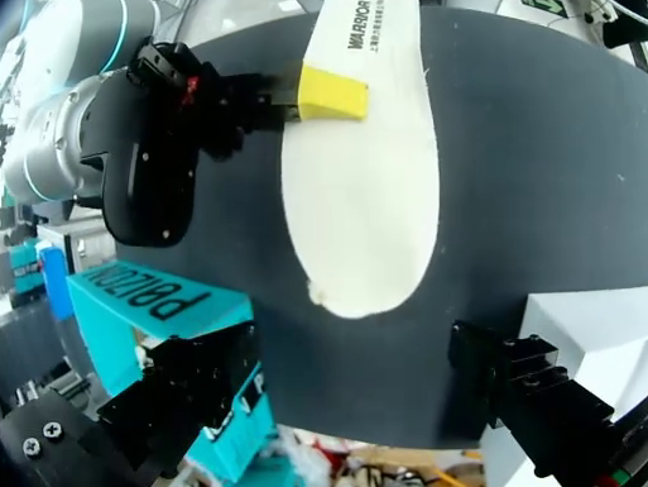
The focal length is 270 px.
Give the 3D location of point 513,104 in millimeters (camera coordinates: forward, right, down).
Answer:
(220, 216, -161)

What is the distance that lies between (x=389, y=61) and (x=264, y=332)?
0.37 metres

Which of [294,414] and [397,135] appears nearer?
[397,135]

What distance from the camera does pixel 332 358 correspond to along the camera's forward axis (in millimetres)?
355

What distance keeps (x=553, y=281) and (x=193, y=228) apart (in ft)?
1.70

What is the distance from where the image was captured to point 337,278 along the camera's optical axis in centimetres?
13.7

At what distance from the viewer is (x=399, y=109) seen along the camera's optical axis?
0.13m

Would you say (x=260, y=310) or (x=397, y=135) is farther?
(x=260, y=310)

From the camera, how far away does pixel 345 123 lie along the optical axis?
13.1 cm

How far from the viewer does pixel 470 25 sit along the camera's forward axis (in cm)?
21.1

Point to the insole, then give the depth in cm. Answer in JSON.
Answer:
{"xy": [364, 151], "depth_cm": 13.2}

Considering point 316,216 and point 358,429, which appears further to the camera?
point 358,429

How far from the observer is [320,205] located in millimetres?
136

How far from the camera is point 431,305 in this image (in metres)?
0.30

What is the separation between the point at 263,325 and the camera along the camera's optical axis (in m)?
0.38

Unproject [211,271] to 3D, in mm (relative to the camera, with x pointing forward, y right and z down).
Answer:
(391, -176, 44)

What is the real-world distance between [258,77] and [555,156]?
32.2 cm

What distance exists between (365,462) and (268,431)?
4.044 feet
